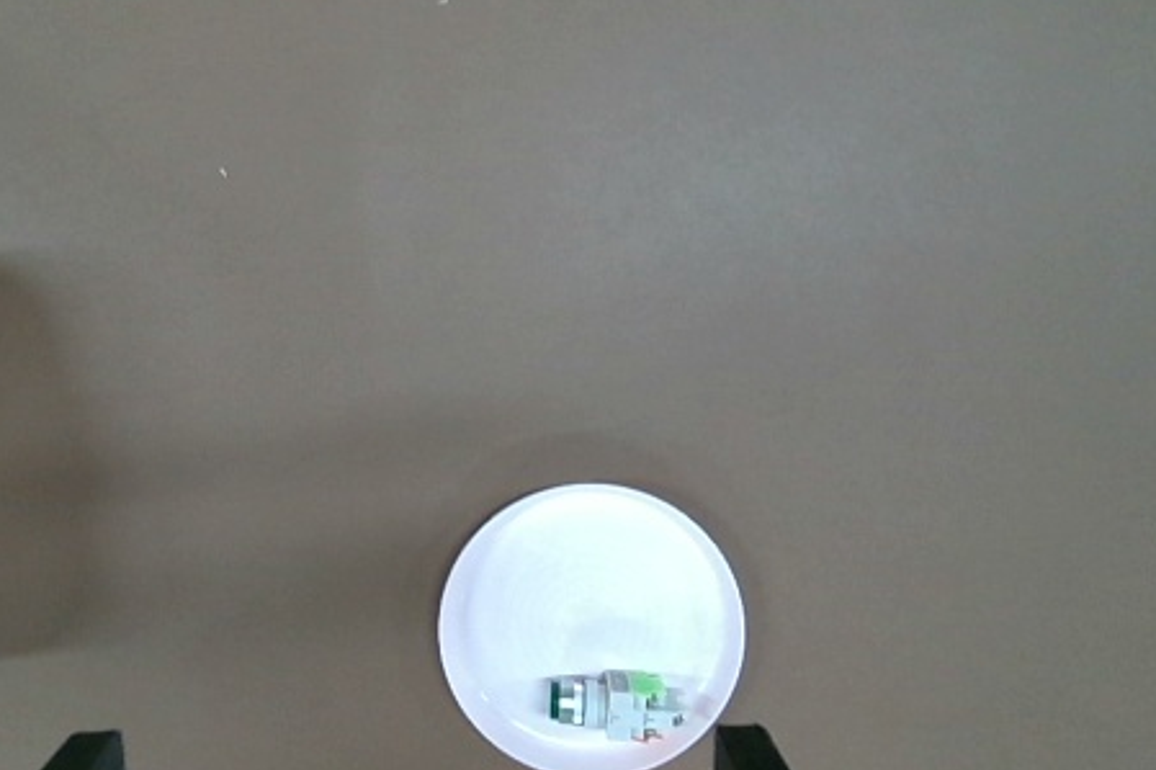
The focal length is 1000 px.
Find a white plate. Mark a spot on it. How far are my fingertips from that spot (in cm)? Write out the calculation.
Where the fingertips would meet: pixel (422, 745), depth ~ 16.4 cm
White plate: pixel (588, 578), depth ~ 60.8 cm
Ahead = object depth - fingertip depth = 60.8 - 16.4 = 44.4 cm
Right of the fingertips ~ 7.2 cm
Down from the fingertips ~ 5.9 cm
Straight-line distance = sqrt(ahead**2 + right**2 + down**2) = sqrt(44.4**2 + 7.2**2 + 5.9**2) = 45.4 cm
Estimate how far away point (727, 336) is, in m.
0.60
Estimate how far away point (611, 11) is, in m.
0.58
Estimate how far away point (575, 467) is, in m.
0.61
